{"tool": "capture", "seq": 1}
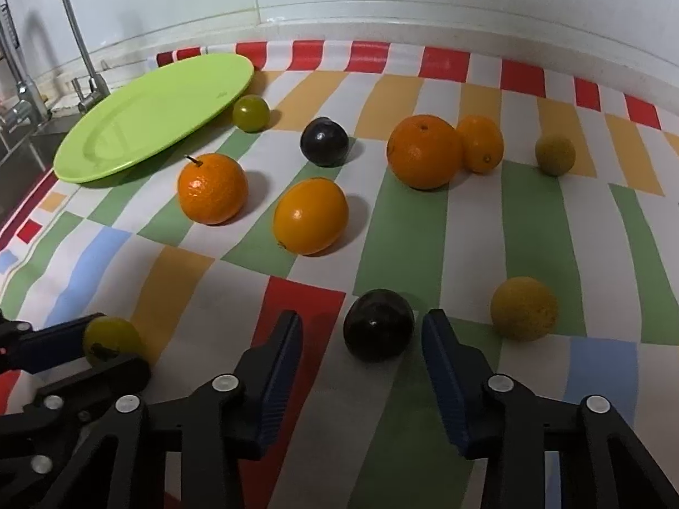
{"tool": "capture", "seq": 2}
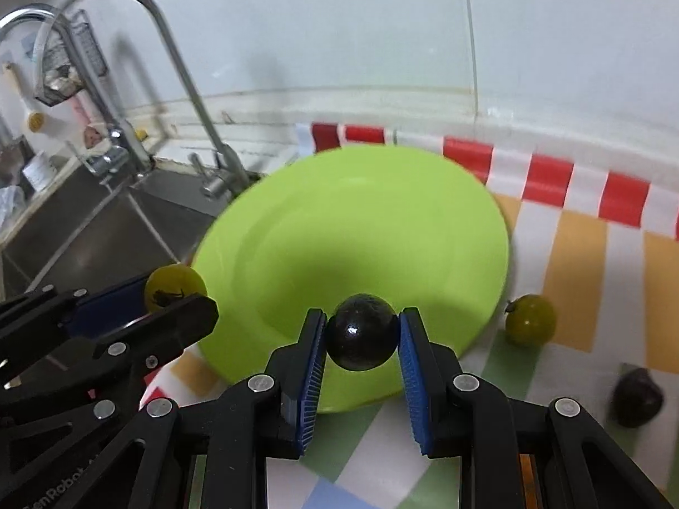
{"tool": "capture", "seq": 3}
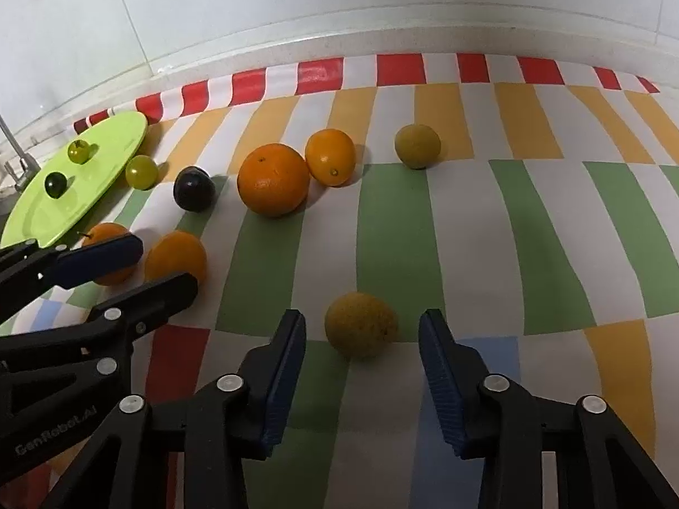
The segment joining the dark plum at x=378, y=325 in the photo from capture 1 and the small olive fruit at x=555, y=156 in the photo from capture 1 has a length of 0.151 meters.
